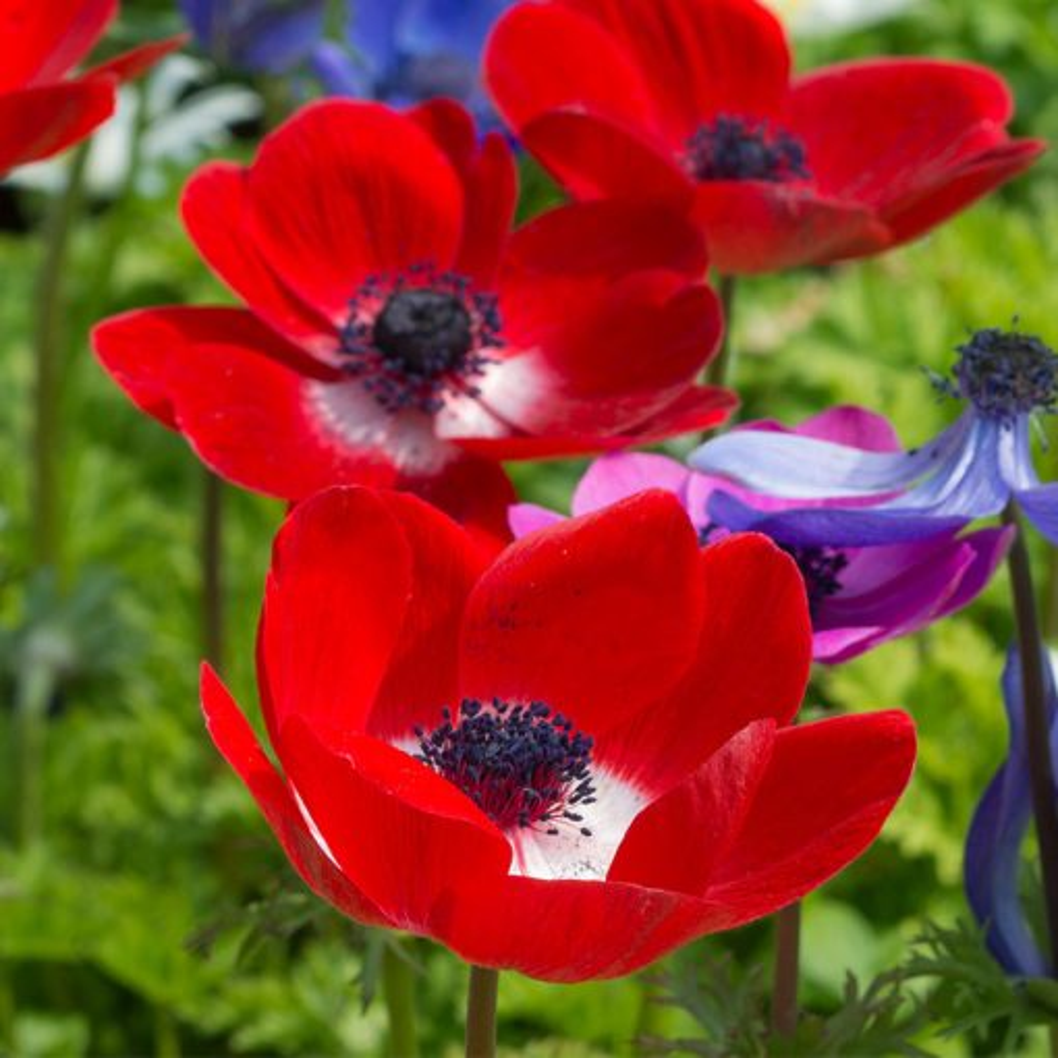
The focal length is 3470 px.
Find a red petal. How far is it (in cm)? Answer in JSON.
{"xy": [239, 399], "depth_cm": 41.6}
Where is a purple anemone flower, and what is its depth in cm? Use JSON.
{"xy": [826, 569], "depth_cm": 39.0}
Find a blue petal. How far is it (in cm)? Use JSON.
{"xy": [901, 515], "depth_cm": 36.0}
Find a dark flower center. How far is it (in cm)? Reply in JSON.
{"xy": [513, 762], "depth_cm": 36.2}
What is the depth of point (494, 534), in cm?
40.7
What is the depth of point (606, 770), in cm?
37.5
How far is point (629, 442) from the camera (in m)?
0.40
